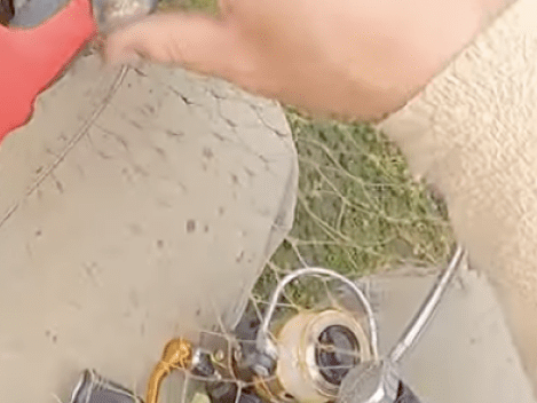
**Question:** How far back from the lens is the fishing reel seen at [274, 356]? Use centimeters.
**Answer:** 88.4

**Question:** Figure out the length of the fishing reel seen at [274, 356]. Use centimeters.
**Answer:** 13.6

